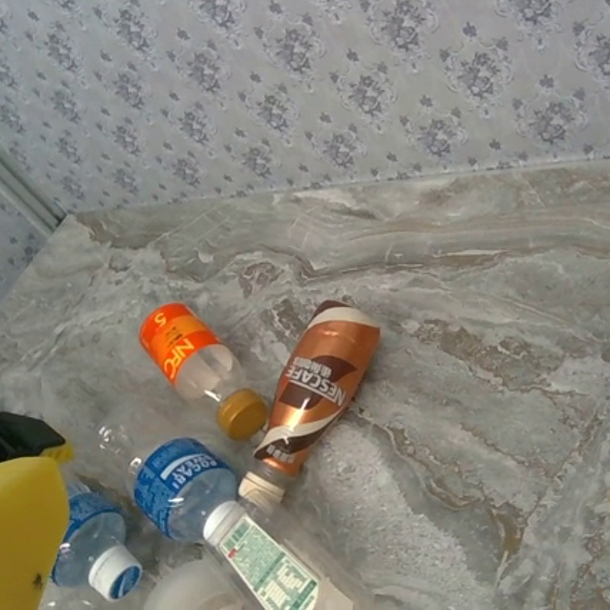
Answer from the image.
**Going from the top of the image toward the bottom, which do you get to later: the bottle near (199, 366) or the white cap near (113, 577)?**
the white cap

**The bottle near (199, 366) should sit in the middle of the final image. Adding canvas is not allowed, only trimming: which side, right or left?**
right

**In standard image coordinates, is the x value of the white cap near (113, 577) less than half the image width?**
yes

